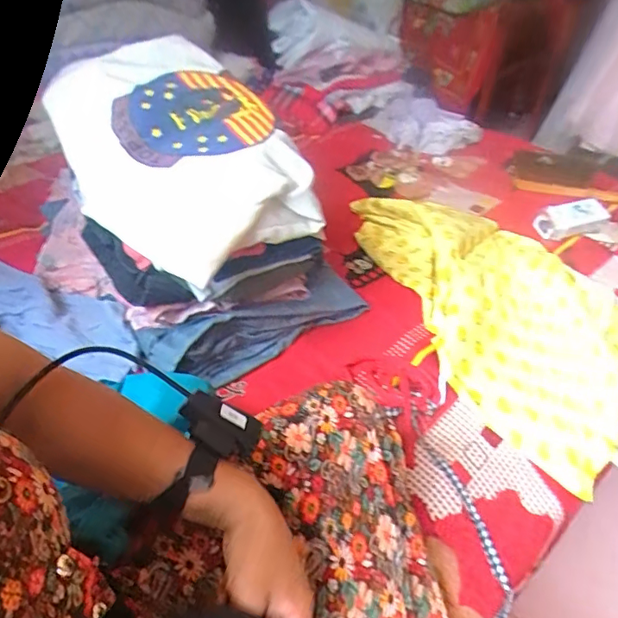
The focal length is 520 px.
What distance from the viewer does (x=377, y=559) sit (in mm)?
482

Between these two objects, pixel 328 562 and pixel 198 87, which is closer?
pixel 328 562

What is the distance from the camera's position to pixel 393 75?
156.0cm

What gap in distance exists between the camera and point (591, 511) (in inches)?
51.12

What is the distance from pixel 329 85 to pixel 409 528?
1.35 m

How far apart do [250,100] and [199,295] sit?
30.6 centimetres

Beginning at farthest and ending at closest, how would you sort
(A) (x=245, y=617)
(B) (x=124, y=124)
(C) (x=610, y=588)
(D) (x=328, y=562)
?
(C) (x=610, y=588), (B) (x=124, y=124), (D) (x=328, y=562), (A) (x=245, y=617)

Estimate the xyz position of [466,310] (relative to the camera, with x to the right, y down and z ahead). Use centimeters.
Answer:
(24.3, 0.2, 79.9)

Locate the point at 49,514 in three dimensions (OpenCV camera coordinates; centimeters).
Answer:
(-13.8, 10.9, 27.5)

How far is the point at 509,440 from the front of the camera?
704 mm

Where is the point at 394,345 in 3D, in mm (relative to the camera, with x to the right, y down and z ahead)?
(134, 57, 809)

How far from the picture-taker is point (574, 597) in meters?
1.22

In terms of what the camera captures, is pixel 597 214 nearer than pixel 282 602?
No

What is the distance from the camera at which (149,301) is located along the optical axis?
0.74 meters

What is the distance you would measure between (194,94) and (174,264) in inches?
11.82

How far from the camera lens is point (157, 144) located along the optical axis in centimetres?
71.4

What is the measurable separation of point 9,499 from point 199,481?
162 mm

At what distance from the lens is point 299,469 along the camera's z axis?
49.1cm

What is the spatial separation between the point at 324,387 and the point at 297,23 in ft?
4.00

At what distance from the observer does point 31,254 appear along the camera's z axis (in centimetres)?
98.0

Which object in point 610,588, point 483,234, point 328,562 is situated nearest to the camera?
point 328,562

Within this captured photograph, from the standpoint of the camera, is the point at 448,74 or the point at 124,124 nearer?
the point at 124,124

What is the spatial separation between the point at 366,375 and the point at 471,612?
0.32 m
